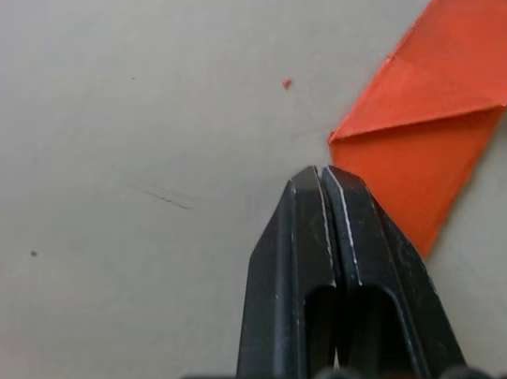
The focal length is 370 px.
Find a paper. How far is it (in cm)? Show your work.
Pixel: (415, 133)
Edges: (398, 44), (505, 106)
Size in pixels = √((505 − 398)² + (106 − 44)²) = 124 px
Actual size ≈ 3.7 cm
Distance = focal length × actual size ÷ size in pixels = 370 × 3.7 ÷ 124 = 11.0 cm
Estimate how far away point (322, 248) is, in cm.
6.3
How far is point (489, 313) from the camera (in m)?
0.09
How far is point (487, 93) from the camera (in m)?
0.11
